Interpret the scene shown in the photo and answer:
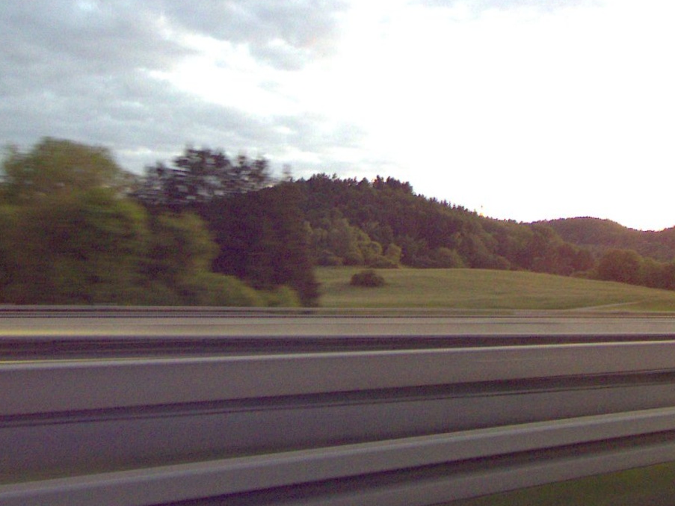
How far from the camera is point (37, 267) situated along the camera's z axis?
5172cm

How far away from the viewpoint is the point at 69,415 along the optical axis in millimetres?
2888

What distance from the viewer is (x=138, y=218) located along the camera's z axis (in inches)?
2159

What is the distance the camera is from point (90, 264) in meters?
53.6

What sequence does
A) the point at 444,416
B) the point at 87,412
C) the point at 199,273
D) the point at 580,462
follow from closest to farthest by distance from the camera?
the point at 87,412, the point at 580,462, the point at 444,416, the point at 199,273

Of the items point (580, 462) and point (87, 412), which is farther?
point (580, 462)

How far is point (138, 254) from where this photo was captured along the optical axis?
56.4 metres

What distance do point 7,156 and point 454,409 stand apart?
72.3 meters

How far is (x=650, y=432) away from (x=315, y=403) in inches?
96.1

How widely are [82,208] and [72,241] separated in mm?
2707

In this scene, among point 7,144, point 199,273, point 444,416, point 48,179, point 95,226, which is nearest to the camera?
point 444,416

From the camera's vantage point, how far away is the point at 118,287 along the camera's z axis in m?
54.4

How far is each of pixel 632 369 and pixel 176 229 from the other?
55.4 meters

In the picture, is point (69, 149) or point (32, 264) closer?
point (32, 264)

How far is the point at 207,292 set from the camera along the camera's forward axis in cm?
5944

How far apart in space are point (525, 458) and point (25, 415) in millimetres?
2751

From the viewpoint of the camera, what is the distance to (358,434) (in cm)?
814

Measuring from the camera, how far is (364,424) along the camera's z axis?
29.0 feet

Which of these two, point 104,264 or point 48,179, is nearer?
point 104,264

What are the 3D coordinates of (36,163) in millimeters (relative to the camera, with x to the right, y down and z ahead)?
(-30806, -8893, 72212)

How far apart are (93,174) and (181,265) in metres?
19.1

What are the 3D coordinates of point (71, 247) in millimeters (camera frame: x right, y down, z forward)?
(-19733, -487, 52416)

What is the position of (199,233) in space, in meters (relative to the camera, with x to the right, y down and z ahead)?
(-11.39, -1.58, 59.64)
